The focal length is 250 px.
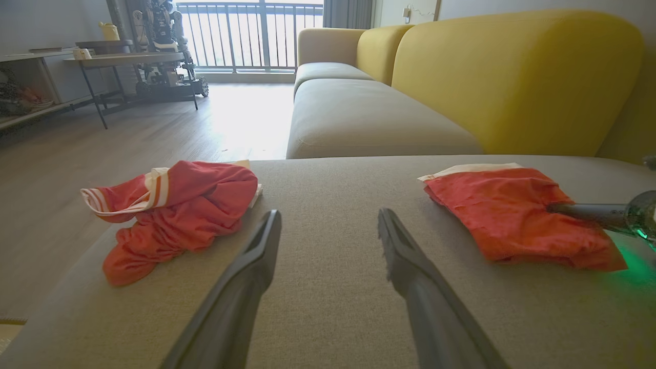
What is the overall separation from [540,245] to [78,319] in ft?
1.415

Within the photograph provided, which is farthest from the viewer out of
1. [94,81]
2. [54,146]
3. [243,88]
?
[243,88]

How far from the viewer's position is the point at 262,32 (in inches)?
137.87

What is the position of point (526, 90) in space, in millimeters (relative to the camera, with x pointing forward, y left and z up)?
(632, -518, 275)

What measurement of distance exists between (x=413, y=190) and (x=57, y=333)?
1.375 feet

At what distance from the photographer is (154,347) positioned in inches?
7.51

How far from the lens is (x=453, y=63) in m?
0.929

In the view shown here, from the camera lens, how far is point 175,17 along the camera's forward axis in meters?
2.339

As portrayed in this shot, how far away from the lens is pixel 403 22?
218.1 cm

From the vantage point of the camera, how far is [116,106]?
2.156 m

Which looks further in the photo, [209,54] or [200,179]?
[209,54]

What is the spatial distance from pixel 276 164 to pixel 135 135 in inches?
69.57

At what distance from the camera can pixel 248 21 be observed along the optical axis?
3.427m

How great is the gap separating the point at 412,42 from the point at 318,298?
148.8cm

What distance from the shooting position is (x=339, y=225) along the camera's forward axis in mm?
304

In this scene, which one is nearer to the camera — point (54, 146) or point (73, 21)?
point (54, 146)

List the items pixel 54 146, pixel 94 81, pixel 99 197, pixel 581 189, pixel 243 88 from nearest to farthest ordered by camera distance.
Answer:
pixel 99 197 → pixel 581 189 → pixel 54 146 → pixel 94 81 → pixel 243 88

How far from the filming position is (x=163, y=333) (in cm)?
19.9

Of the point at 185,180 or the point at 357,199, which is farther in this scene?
the point at 357,199

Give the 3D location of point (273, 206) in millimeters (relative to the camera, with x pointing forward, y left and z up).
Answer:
(338, 73, -14)

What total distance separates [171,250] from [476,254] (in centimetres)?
32.1

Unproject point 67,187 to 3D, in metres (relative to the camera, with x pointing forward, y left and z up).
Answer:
(1.125, 1.225, 0.039)

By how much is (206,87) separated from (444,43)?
8.713 ft
